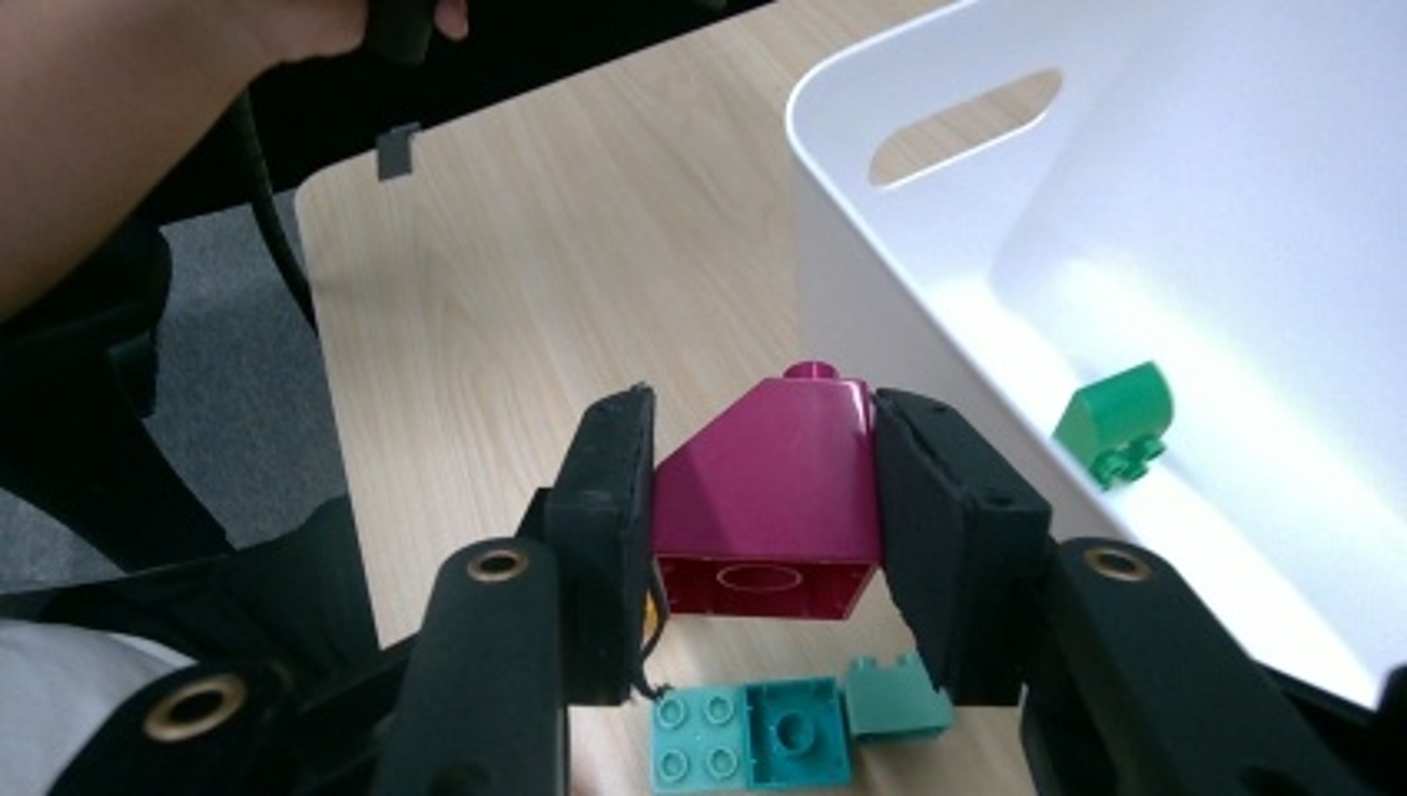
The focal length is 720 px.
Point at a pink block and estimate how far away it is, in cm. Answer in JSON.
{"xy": [764, 489], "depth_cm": 9.9}
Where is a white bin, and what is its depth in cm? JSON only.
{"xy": [1169, 230], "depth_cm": 29.4}
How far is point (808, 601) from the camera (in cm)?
11.3
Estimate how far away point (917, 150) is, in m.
0.403
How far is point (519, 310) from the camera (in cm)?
37.1
